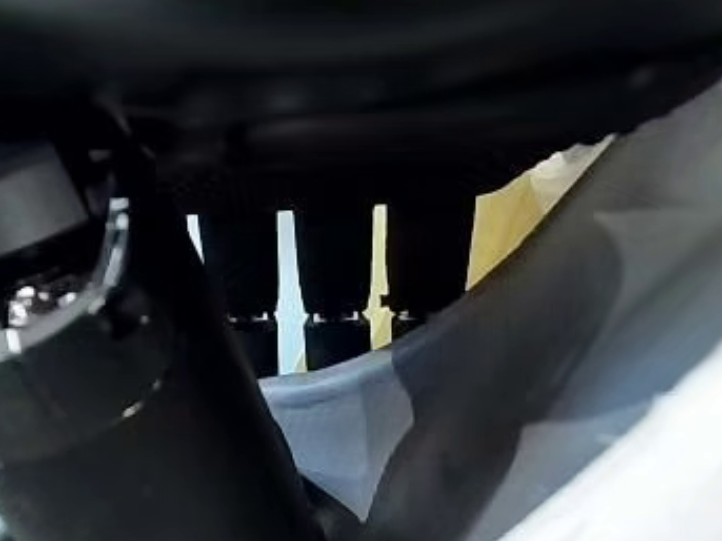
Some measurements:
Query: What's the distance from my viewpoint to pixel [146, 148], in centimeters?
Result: Approximately 5.7 centimeters.
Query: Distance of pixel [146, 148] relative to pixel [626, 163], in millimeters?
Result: It's about 73 millimeters.
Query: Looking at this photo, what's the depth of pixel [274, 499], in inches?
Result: About 2.8 inches.
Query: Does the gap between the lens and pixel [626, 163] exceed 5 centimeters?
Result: Yes
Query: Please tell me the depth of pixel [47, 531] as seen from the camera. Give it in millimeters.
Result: About 57 millimeters.
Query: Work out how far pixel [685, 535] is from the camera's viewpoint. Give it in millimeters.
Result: Looks like 54 millimeters.
